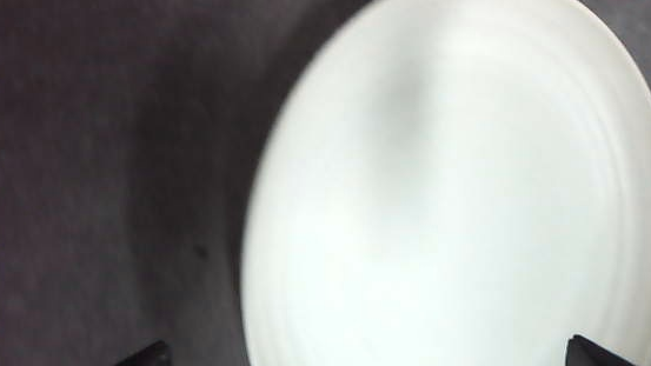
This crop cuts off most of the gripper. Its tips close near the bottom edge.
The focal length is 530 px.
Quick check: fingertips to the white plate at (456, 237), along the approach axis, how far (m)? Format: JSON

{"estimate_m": 0.097}

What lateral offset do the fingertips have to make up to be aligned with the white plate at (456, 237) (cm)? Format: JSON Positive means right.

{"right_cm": 3.3}

